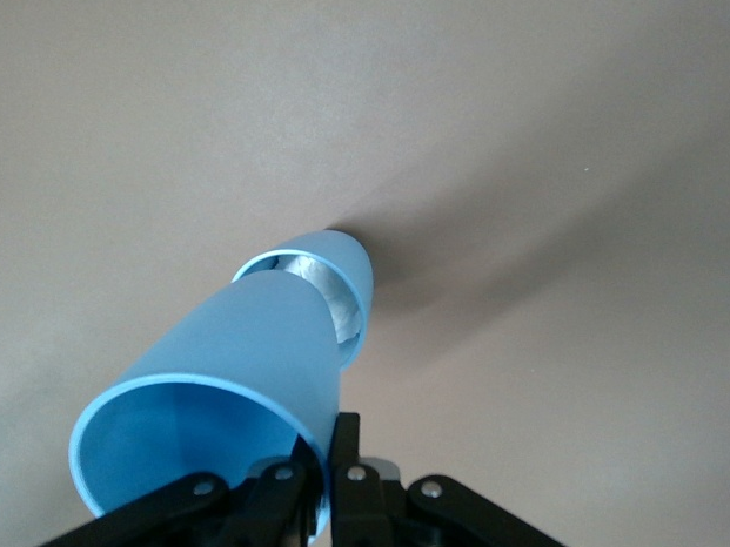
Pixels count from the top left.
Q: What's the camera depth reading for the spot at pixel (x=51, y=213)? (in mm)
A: about 371 millimetres
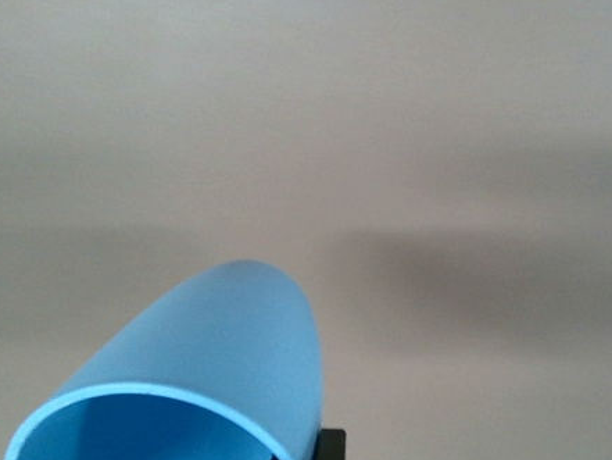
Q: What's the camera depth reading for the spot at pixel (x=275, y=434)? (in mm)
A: about 122 millimetres
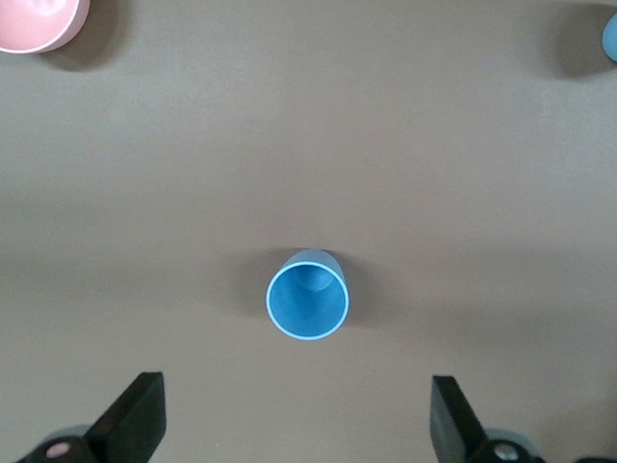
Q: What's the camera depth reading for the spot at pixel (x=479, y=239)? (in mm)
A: about 512 millimetres
